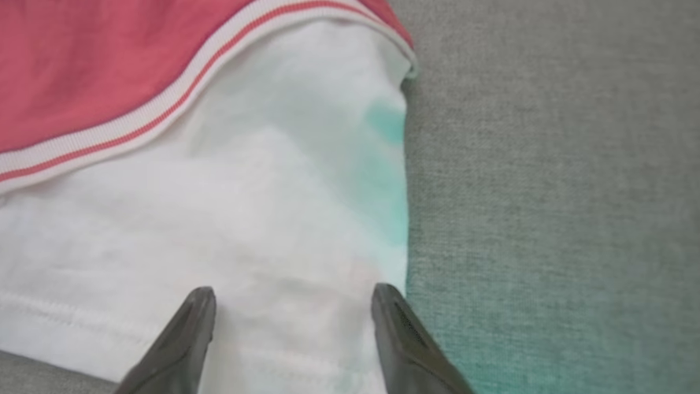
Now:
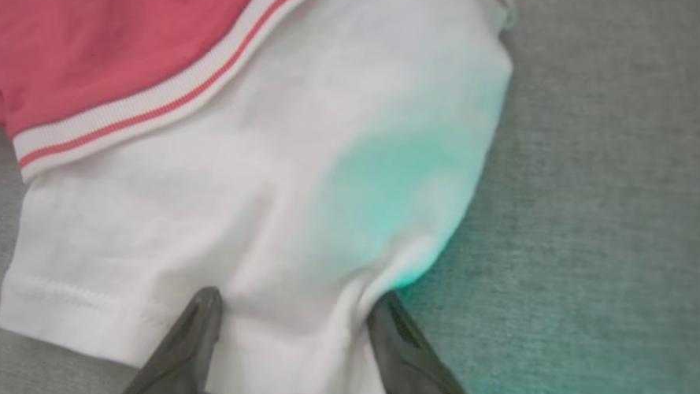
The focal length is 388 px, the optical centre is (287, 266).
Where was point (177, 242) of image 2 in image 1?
[128, 256]
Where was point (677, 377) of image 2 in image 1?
[552, 362]
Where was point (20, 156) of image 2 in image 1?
out of view
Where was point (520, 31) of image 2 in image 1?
[426, 79]
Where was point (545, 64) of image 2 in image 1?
[446, 107]
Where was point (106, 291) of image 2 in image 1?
[60, 302]
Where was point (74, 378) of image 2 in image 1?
[25, 385]
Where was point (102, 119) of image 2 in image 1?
[64, 147]
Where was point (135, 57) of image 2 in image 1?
[98, 94]
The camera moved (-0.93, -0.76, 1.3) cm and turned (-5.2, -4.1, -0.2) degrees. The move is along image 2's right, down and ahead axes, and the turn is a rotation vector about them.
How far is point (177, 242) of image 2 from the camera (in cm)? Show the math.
Match in image 1: (128, 256)
Lens distortion: small
Corrected for the turn = (128, 256) rotated by (5.2, 4.1, 0.2) degrees = (159, 221)
Disparity in y = 221 - 242 = -21 px
Pixels from centre = 221 - 266 = -45 px
Depth = (focal length * move down - pixels from centre * move ahead) / disparity = (388 * (-0.76) - (-45) * 1.3) / (-21) = (-294.88 - (-58.5)) / (-21) = -236.38 / (-21) = 11.3 cm
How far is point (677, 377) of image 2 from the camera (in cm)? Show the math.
Match in image 1: (552, 362)
Lens distortion: too large to triangulate
Estimated depth ≈ 7.5 cm
